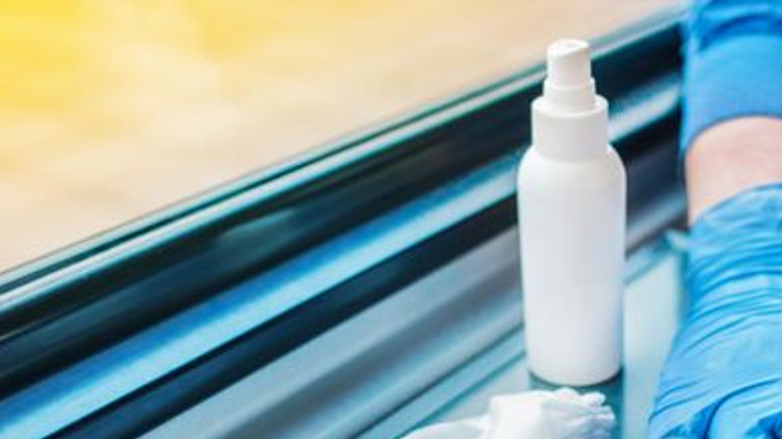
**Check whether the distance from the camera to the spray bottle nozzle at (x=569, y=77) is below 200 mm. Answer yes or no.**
no

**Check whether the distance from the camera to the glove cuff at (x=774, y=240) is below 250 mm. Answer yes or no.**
no

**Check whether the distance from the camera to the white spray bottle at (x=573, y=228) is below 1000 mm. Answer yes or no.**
yes

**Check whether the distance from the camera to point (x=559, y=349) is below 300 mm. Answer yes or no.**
no

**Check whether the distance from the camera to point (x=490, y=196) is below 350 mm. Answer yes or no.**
no

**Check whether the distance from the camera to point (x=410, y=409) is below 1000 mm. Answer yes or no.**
yes

